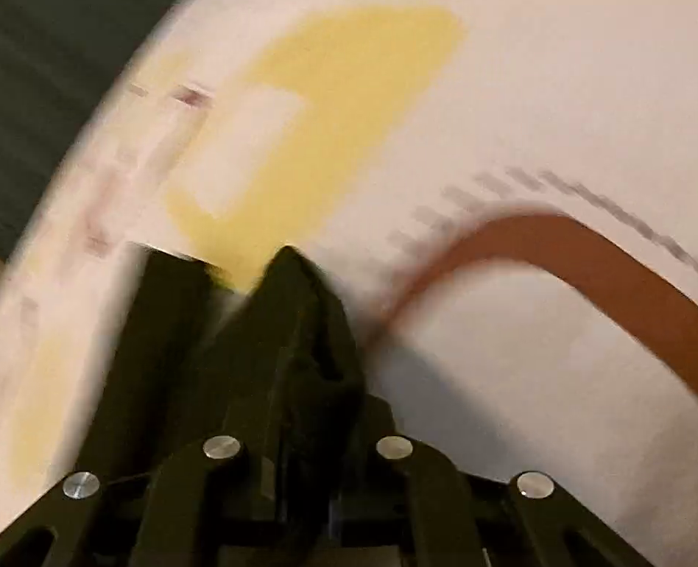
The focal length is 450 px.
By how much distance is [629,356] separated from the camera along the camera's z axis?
3.62 inches

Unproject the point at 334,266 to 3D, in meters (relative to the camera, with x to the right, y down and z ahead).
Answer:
(-0.006, -0.006, 0.175)

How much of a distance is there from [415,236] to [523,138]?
5.1 centimetres

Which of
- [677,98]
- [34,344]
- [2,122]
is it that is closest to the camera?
[677,98]

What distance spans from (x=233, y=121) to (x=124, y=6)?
2888 mm

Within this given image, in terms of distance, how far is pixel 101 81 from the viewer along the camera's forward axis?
240.5 cm

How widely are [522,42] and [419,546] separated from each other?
0.581ft

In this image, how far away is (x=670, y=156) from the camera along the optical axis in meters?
0.100

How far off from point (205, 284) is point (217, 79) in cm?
26.3

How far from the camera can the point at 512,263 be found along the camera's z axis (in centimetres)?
12.5

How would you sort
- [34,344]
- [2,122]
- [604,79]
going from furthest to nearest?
1. [2,122]
2. [34,344]
3. [604,79]

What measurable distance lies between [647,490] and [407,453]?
0.184ft

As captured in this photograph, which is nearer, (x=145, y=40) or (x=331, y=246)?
(x=331, y=246)

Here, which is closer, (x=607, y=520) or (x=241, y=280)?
(x=607, y=520)

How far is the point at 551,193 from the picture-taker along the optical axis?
0.125 meters

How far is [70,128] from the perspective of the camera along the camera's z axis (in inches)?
95.60

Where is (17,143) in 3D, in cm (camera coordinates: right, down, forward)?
(-216.3, -88.2, 227.6)

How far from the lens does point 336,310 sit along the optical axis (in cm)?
15.8

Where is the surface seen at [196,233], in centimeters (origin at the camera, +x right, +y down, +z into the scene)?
(-9.6, -3.1, 27.2)

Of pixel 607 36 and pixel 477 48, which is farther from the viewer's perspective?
pixel 477 48

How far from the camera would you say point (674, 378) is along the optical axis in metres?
0.082

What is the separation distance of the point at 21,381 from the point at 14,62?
9.080 feet

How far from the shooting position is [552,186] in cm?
12.5
